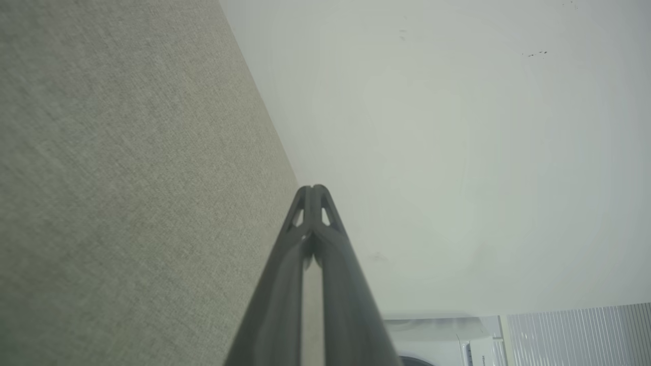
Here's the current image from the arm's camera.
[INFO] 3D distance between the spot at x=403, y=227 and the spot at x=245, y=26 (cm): 70.8
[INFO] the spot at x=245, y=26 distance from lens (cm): 49.3
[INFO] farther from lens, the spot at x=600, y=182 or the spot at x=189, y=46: spot at x=600, y=182
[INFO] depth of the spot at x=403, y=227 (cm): 81.9
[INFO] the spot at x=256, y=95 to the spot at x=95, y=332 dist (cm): 31.9
